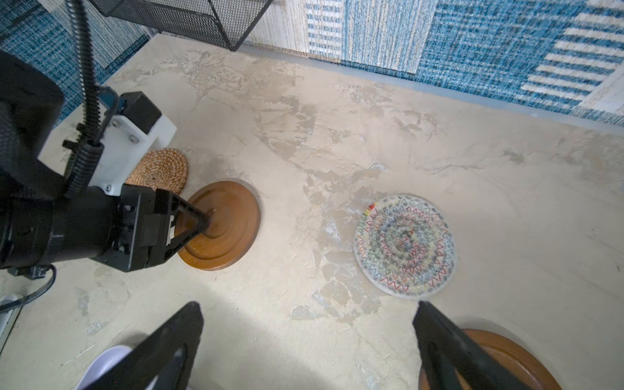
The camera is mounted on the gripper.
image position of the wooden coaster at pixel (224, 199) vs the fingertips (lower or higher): higher
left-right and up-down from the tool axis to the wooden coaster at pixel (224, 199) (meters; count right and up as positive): (-0.108, -0.052)
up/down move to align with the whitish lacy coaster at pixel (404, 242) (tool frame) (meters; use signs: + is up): -0.070
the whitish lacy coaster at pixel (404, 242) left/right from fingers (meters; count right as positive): +0.109
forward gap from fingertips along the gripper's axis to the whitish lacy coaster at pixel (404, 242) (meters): 0.132
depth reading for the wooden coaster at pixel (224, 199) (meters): 0.291
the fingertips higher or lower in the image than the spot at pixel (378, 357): higher
